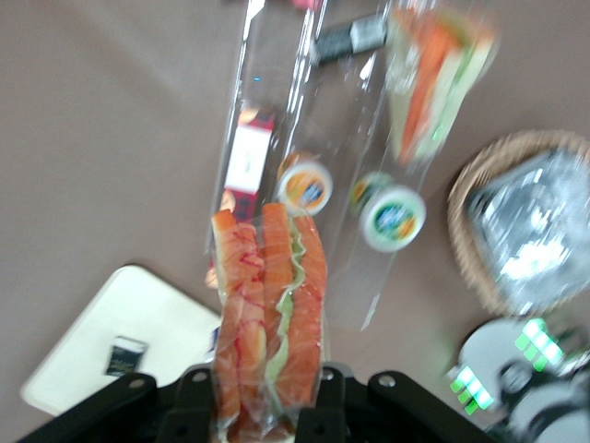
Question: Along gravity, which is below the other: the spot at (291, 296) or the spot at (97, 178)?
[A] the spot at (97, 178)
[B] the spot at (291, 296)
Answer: A

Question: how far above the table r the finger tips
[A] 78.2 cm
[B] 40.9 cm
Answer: B

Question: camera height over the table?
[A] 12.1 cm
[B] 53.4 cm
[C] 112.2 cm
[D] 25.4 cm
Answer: B

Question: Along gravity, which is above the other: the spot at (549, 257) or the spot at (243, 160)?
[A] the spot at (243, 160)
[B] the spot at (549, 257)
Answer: A

